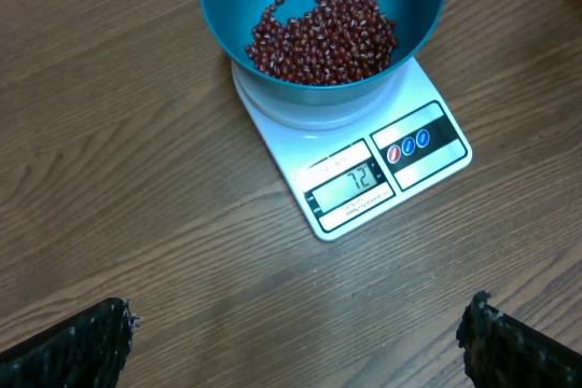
- Would the gripper still be short of the white scale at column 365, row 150 after advancing 6.3 in in the direction it points? (yes/no)
- Yes.
- Does the white scale appear on the left or right relative to the tool tip?
- Right.
